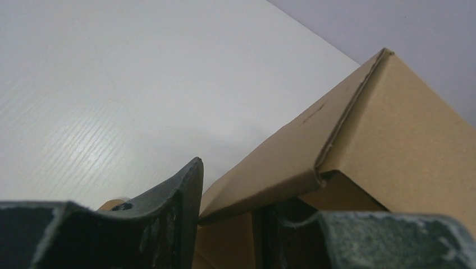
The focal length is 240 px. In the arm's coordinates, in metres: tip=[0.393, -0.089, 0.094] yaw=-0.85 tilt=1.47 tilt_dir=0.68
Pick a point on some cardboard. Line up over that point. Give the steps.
Cardboard: pixel (374, 152)
Where the gripper would land: (190, 201)
Error right in the image ≈ 0.008 m
Error up in the image ≈ -0.034 m (as if seen from straight overhead; perspective puts the point's pixel above the landing spot)
Image right, in the arm's axes = (cos(yaw), sin(yaw)) = (cos(-0.85), sin(-0.85)) = (0.660, -0.751)
Image up, in the arm's axes = (-sin(yaw), cos(yaw)) = (0.751, 0.660)
Move = error right * image right + error up * image up = 0.008 * (0.660, -0.751) + (-0.034) * (0.751, 0.660) = (-0.020, -0.028) m
New position = tip + move = (0.393, -0.089) + (-0.020, -0.028) = (0.373, -0.117) m
Distance to move = sqrt((-0.020)^2 + (-0.028)^2) = 0.034 m
Lined up before moving (within 0.02 m)? 0.034 >= 0.02, so no
